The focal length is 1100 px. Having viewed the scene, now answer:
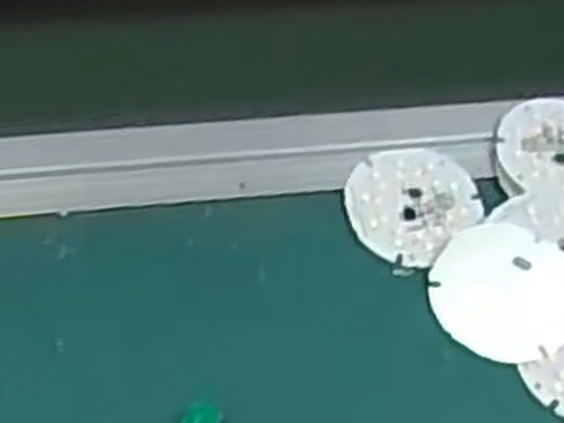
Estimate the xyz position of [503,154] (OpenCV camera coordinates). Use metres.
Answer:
(0.102, -0.027, 0.526)

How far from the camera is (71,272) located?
46.9cm

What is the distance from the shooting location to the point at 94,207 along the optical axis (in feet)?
1.613

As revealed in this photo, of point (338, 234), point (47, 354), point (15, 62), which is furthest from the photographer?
point (15, 62)

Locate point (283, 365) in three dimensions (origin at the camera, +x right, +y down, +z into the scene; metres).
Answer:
(0.000, 0.062, 0.452)

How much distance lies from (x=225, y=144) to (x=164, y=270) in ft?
0.250

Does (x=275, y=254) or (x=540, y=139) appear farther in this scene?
(x=540, y=139)

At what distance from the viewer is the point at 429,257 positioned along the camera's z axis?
492mm

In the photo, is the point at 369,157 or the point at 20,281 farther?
the point at 369,157

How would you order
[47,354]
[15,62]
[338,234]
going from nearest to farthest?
1. [47,354]
2. [338,234]
3. [15,62]

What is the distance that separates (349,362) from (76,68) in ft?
0.812

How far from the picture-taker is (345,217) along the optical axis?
502 mm

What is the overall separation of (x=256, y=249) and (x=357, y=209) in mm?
52

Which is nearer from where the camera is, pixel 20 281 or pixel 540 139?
pixel 20 281

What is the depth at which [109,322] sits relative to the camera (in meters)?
0.457

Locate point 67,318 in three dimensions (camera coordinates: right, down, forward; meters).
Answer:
(-0.089, 0.045, 0.457)

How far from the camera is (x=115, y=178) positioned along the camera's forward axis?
19.68 inches

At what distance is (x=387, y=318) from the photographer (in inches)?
18.55

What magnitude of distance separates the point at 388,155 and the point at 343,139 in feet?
0.077

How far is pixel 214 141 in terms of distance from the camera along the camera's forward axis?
20.45 inches

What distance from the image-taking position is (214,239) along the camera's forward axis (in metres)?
0.485

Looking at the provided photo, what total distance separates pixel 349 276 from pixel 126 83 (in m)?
0.221

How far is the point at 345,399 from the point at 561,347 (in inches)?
3.74
